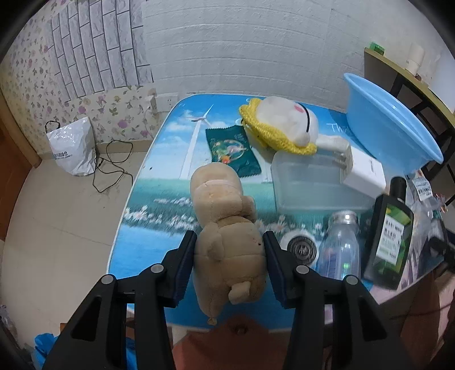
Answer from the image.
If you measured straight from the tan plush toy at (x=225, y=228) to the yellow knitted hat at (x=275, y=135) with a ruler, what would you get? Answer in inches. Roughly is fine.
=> 4 in
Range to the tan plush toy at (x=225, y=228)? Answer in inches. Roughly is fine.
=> 4 in
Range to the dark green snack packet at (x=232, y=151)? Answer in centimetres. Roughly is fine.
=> 19 cm
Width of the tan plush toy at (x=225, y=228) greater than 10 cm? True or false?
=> false
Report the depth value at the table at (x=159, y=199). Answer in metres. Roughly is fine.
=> 0.17 m
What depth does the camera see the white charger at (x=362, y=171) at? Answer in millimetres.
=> 121 mm
